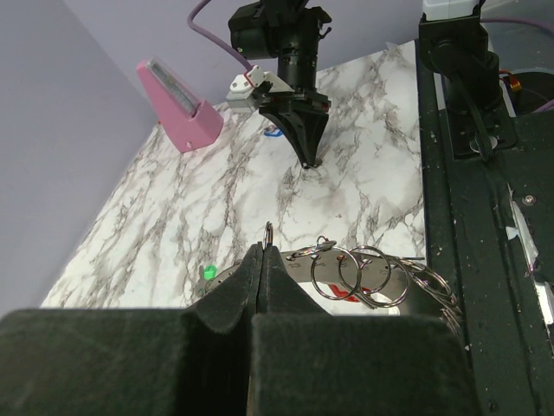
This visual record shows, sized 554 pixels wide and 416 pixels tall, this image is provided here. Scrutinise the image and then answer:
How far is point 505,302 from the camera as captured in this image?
31.0 cm

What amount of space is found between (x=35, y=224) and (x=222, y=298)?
0.762m

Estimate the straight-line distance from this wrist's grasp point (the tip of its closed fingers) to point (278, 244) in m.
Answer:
0.331

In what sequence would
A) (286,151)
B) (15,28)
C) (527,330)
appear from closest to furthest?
(527,330) → (286,151) → (15,28)

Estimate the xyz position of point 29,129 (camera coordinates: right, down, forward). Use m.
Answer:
(-0.514, -0.170, 0.690)

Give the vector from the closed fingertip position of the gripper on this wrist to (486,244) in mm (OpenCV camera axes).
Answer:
(223, 15, 202)

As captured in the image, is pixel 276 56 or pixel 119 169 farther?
pixel 119 169

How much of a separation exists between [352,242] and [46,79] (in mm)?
750

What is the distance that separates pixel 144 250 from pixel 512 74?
65.1cm

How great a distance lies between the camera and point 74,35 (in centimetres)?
80.3

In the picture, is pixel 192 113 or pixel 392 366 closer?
pixel 392 366

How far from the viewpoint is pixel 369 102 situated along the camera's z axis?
59.1 cm

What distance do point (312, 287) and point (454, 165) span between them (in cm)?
23.9

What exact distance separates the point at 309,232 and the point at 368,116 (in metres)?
0.239

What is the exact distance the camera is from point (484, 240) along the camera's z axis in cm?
35.5

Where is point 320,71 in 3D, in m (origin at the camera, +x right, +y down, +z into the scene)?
(0.091, -0.308, 0.741)

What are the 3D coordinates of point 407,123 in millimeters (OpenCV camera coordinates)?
(196, -135, 516)

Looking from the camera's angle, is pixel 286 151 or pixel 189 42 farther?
pixel 189 42

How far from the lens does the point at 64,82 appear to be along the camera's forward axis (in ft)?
2.519

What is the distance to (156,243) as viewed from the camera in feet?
2.011

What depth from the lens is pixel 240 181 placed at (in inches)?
24.26

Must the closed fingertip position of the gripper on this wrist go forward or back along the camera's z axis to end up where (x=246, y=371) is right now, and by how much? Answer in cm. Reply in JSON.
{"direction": "back", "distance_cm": 8.9}

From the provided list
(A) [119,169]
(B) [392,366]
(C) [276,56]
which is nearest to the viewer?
(B) [392,366]

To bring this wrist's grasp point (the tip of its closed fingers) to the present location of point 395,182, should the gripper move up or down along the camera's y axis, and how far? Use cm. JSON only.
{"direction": "up", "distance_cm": 5.9}

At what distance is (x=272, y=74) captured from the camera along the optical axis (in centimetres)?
43.0

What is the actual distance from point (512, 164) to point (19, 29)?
36.22 inches

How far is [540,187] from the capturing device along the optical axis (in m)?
0.358
